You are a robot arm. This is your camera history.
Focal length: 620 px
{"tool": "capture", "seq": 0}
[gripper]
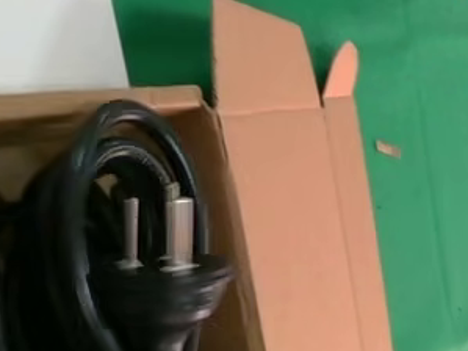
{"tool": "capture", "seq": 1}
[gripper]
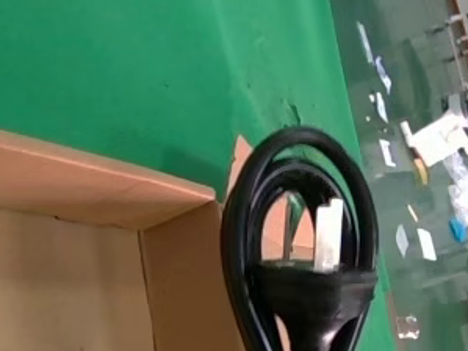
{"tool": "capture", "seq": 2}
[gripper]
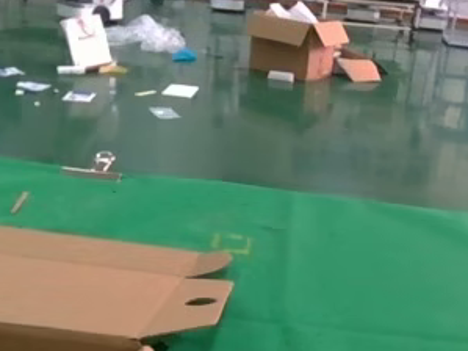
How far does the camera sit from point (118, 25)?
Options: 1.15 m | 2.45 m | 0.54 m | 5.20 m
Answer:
5.20 m
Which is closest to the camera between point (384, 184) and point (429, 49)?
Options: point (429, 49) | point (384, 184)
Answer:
point (384, 184)
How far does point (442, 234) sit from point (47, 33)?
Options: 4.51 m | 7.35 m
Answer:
4.51 m
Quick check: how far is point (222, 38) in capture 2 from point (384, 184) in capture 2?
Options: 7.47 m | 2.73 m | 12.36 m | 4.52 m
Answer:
2.73 m
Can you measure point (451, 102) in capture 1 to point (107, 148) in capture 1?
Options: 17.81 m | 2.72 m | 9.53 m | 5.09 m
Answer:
5.09 m
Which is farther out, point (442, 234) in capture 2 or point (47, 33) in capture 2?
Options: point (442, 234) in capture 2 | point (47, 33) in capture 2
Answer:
point (47, 33) in capture 2
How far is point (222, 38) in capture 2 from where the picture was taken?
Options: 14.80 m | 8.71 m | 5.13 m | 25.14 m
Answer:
5.13 m
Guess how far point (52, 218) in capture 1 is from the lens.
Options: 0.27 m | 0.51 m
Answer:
0.27 m
